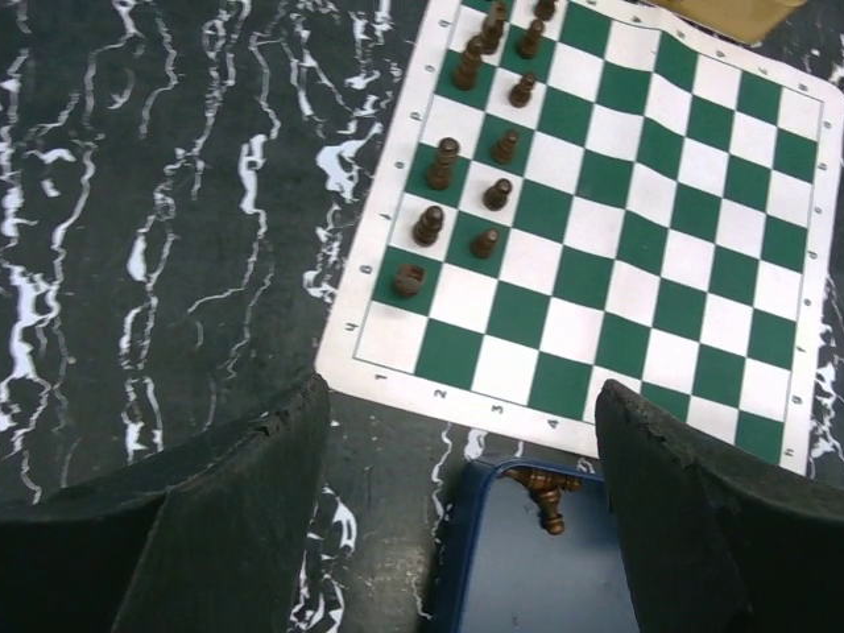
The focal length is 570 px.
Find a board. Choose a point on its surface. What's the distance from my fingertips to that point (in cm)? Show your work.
Where the fingertips would meet: pixel (460, 390), depth ≈ 14.9 cm
Board: pixel (649, 284), depth ≈ 39.0 cm
Forward = object depth − fingertip depth = 39.0 − 14.9 = 24.1 cm
Right of the fingertips ≈ 12.5 cm
Down from the fingertips ≈ -4.4 cm
Straight-line distance = √(forward² + right² + down²) = √(24.1² + 12.5² + (-4.4)²) = 27.5 cm
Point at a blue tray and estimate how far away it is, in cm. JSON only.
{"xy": [532, 580], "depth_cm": 34.1}
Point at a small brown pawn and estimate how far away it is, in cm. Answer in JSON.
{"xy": [497, 191], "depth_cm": 35.5}
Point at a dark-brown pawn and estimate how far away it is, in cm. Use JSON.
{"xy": [427, 227], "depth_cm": 33.8}
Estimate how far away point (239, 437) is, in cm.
9.9
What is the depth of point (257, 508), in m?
0.098
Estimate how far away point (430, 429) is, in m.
0.346
